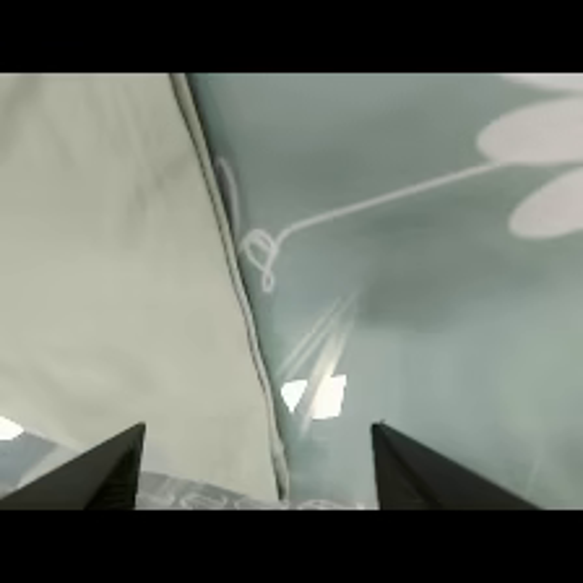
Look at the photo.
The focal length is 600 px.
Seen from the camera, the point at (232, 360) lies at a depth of 23 centimeters.
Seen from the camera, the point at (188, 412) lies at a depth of 26 centimeters.
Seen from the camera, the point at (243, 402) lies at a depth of 24 centimeters.
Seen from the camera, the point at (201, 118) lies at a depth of 18 centimeters.
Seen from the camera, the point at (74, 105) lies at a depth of 20 centimeters.
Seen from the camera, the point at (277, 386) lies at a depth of 23 centimeters.
